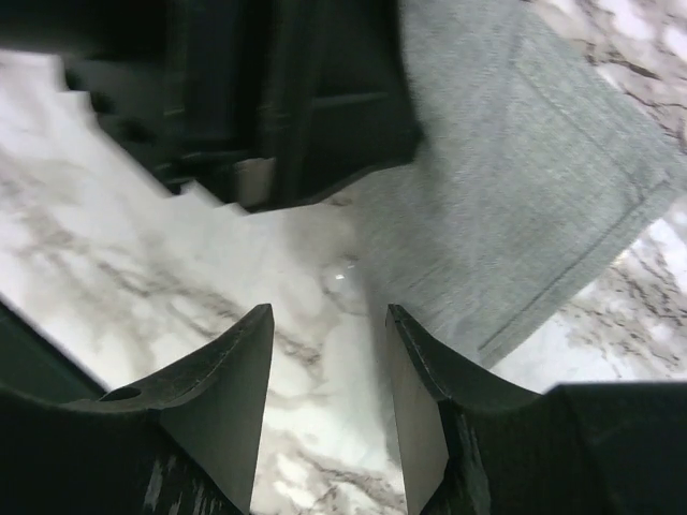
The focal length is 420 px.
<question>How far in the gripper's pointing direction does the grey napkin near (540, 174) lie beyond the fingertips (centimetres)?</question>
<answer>I'd say 5.6 centimetres.</answer>
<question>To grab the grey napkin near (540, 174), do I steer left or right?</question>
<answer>My answer: right.</answer>
